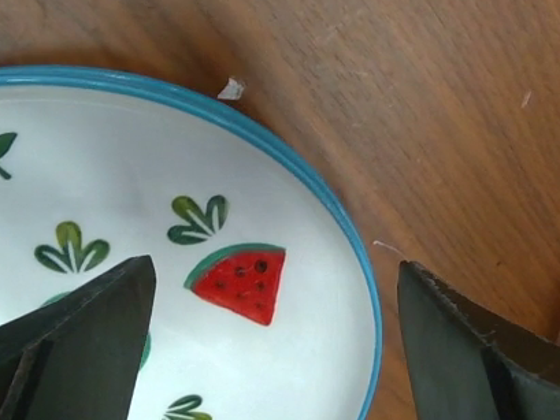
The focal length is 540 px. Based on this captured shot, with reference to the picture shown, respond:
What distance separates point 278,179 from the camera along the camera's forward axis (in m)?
0.164

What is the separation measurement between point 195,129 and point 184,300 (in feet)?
0.205

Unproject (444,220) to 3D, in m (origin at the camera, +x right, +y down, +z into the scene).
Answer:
(0.065, 0.004, 0.208)

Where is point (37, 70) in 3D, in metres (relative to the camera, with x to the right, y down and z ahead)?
(-0.063, -0.036, 0.138)

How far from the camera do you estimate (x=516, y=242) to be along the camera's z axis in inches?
8.58

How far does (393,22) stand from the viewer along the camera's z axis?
0.172 m

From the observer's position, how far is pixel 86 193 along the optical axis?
0.160 meters

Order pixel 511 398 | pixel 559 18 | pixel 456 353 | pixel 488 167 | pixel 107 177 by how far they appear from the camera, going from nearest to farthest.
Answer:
pixel 511 398 < pixel 456 353 < pixel 107 177 < pixel 559 18 < pixel 488 167

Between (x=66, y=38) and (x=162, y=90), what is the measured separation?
0.039 meters

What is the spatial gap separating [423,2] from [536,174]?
0.084 meters

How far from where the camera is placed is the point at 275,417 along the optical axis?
211mm

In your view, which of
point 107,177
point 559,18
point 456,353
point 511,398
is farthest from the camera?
point 559,18

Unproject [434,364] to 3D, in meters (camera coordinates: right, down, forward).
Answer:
(0.032, 0.032, 0.109)

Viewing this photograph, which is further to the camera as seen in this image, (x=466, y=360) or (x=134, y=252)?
(x=134, y=252)

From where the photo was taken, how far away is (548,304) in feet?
0.770

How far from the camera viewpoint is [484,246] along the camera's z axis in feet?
0.709

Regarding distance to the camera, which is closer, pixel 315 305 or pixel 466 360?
pixel 466 360

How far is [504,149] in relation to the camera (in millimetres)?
199

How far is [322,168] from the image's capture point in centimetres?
19.0

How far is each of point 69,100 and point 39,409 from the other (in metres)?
0.086

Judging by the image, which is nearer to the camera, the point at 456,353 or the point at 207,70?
the point at 456,353

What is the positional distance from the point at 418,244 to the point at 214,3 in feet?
0.387
